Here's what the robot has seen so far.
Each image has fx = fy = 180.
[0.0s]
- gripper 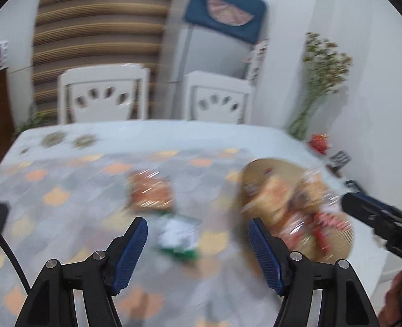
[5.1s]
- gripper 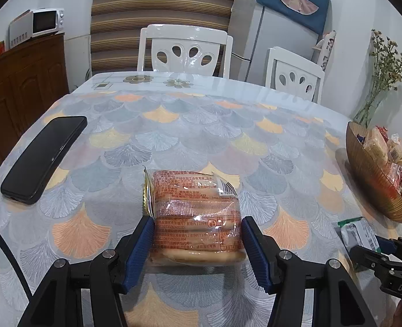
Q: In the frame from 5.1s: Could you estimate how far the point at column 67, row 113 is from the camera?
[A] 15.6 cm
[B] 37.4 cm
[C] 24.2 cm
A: C
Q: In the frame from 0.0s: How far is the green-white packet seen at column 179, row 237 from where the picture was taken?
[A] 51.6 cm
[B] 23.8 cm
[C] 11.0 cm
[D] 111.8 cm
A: B
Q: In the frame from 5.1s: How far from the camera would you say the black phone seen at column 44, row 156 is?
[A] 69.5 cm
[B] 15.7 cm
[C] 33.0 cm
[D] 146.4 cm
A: B
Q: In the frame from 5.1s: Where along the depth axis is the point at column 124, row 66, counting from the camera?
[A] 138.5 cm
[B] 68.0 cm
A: A
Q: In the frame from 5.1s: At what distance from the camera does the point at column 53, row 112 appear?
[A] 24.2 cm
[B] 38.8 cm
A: A
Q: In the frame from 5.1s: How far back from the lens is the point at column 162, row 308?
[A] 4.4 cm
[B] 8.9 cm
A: B
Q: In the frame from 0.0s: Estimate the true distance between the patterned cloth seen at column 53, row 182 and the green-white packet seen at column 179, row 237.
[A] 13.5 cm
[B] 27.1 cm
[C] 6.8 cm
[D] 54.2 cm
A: B
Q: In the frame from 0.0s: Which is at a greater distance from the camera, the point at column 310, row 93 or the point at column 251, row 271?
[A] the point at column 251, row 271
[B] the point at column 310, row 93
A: B
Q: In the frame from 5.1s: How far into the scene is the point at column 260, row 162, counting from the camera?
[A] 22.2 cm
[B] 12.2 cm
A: A
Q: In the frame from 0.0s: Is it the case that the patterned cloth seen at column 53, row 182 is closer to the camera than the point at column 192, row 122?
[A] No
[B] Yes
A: B
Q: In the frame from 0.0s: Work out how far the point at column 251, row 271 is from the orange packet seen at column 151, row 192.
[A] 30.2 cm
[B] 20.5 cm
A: B
